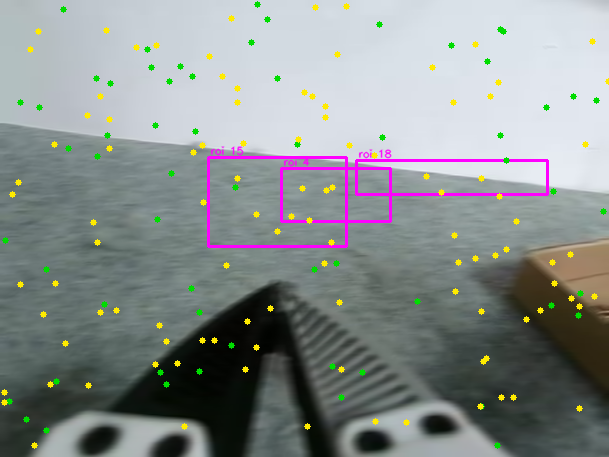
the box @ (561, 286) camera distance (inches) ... 11.6
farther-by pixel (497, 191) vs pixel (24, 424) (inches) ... 11.7
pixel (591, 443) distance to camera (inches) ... 9.5
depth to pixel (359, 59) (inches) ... 16.5
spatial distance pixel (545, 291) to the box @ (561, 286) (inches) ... 0.6
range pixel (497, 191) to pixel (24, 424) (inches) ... 18.8
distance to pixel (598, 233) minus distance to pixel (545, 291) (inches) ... 5.7
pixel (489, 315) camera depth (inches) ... 12.4
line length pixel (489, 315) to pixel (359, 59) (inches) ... 10.4
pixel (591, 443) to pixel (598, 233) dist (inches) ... 11.1
